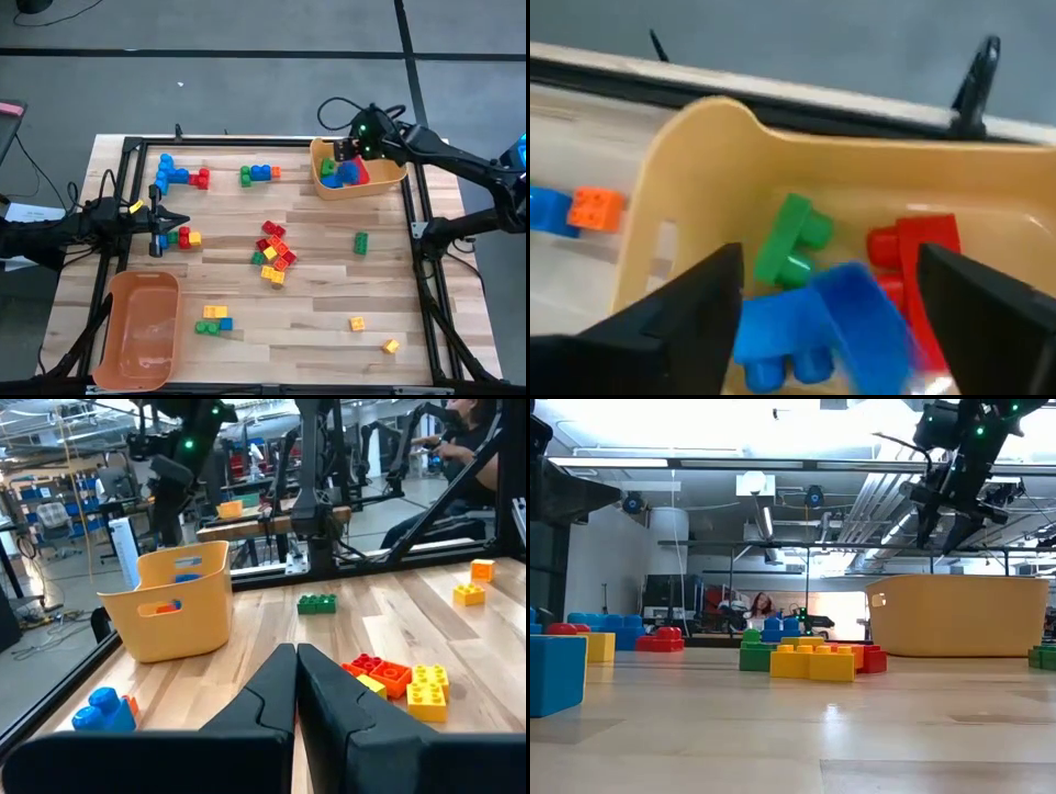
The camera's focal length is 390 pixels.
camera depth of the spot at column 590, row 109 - 14 inches
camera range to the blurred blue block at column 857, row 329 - 8 inches
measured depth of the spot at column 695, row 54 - 51 inches
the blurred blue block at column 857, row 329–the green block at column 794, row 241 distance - 3 inches
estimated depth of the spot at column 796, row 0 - 51 inches
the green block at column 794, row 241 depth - 11 inches
